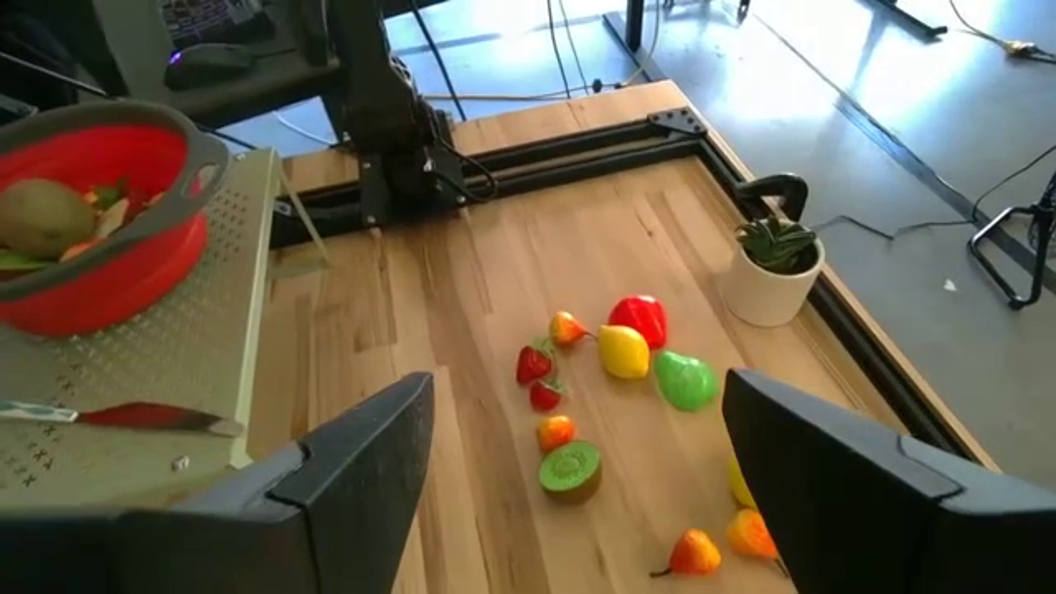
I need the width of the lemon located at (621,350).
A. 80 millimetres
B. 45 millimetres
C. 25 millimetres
B.
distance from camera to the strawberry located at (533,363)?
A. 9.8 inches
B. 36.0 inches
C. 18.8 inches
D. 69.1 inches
C.
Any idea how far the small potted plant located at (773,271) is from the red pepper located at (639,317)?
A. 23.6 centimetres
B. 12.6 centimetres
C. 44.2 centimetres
B.
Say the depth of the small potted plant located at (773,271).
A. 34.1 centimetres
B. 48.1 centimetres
B.
